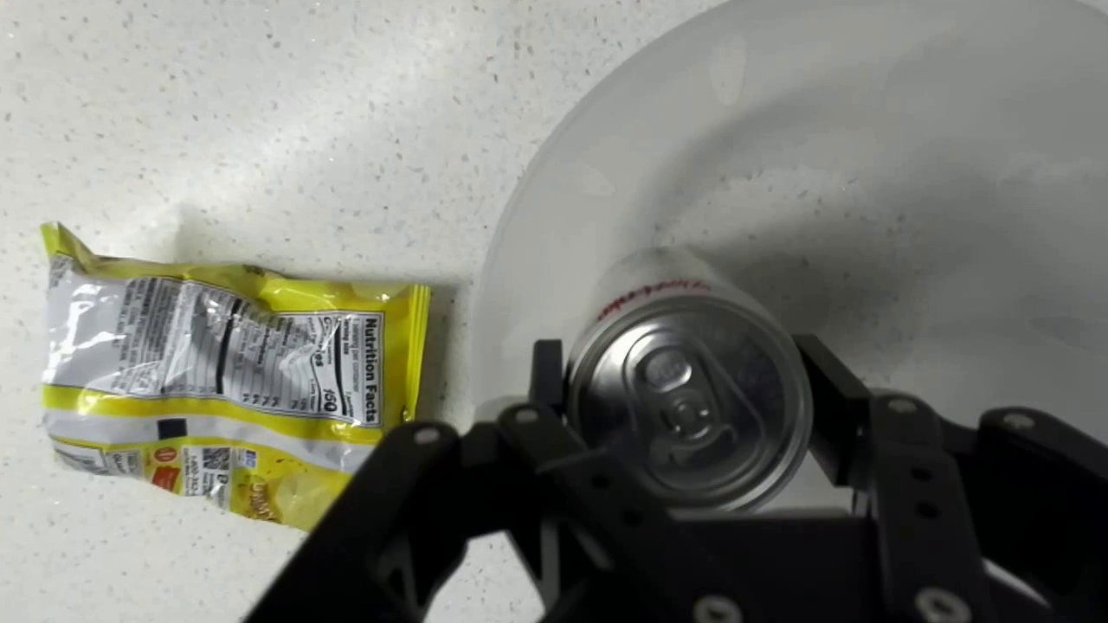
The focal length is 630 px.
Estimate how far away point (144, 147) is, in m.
0.27
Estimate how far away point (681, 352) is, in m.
0.14
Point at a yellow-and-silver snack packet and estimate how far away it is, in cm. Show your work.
Position in the image: (233, 372)
Endpoints: (198, 496), (237, 265)
Size in pixels = √((237 − 198)² + (496 − 265)²) = 234 px
Actual size ≈ 9.5 cm
Depth = focal length × actual size / size in pixels = 630 × 9.5 / 234 = 25.6 cm
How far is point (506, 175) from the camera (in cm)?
25.4
